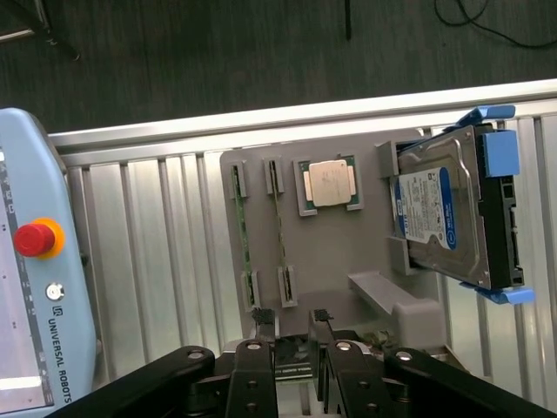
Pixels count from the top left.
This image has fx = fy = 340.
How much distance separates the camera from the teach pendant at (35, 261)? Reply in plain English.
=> The teach pendant at (35, 261) is at a depth of 31.1 cm.
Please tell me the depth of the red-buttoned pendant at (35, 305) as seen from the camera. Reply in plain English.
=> The z-distance from the camera to the red-buttoned pendant at (35, 305) is 31.3 cm.
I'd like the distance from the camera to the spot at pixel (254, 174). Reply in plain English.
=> Looking through the camera, the spot at pixel (254, 174) is about 34.8 cm away.
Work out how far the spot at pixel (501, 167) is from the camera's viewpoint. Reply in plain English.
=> Looking through the camera, the spot at pixel (501, 167) is about 19.9 cm away.
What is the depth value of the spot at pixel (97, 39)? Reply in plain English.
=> In this image, the depth of the spot at pixel (97, 39) is roughly 115.7 cm.
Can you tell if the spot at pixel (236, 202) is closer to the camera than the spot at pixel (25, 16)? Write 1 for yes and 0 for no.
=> 1
